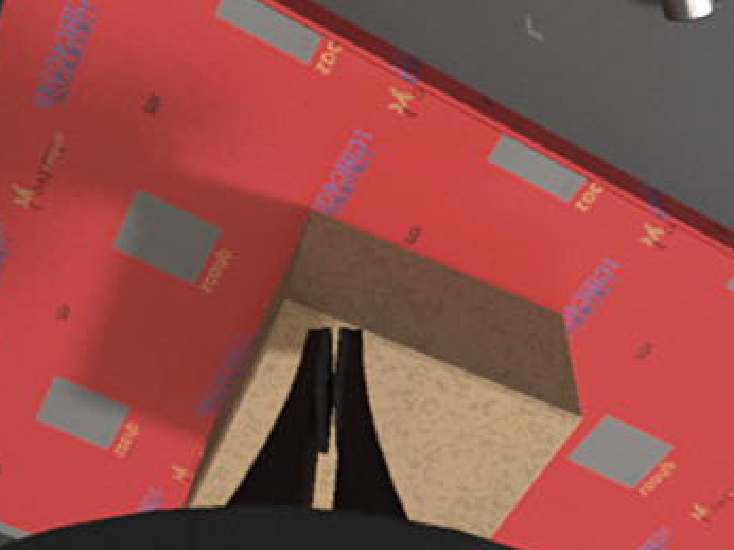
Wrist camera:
Which is more close to camera, the spot at pixel <158, 396> or the book at <283, 109>?

The book at <283, 109>

Which is more close to camera, the spot at pixel <597, 396> or the spot at pixel <361, 149>?

The spot at pixel <361, 149>

Which is more close to camera, the spot at pixel <639, 540> or the spot at pixel <319, 275>?

The spot at pixel <319, 275>

How far are the book at <283, 109> and the box at <429, 374> from each other (mm)?

54 mm

Does the spot at pixel <531, 221> lie beyond 270 mm of the camera? (yes/no)

No

How far does the camera sit from the box at <429, 374> (mm)?

141 mm

